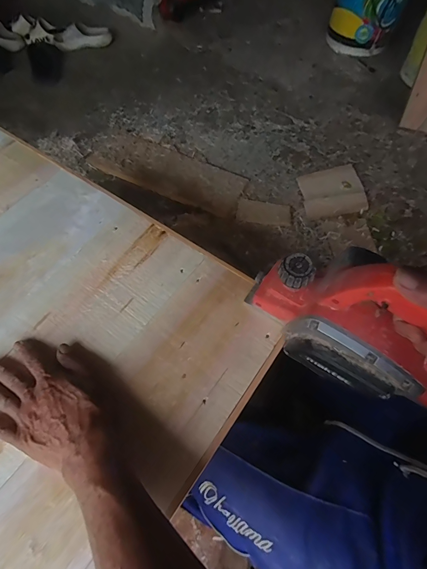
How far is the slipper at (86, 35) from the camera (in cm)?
141.8
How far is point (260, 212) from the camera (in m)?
0.97
